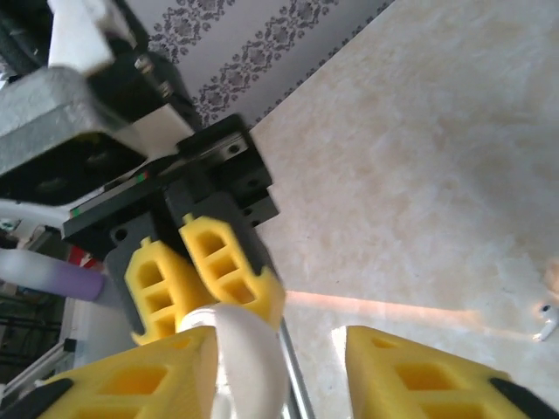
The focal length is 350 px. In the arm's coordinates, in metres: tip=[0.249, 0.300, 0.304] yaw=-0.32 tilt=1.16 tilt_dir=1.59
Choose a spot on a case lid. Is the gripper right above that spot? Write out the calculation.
Case lid: at (253, 358)
Going straight down, the gripper lands at: (489, 407)
Error right in the image ≈ -0.018 m
Error up in the image ≈ -0.001 m
Image right, in the arm's axes = (cos(yaw), sin(yaw)) = (cos(-0.32), sin(-0.32)) = (0.949, -0.315)
Image up, in the arm's axes = (-sin(yaw), cos(yaw)) = (0.315, 0.949)
Move = error right × image right + error up × image up = -0.018 × (0.949, -0.315) + (-0.001) × (0.315, 0.949) = (-0.017, 0.005) m
Goal = tip + move = (0.249, 0.300) + (-0.017, 0.005) = (0.232, 0.305) m
Length of the move = √((-0.017)² + 0.005²) = 0.018 m
Lined up (within 0.02 m)? 0.018 < 0.02, so yes
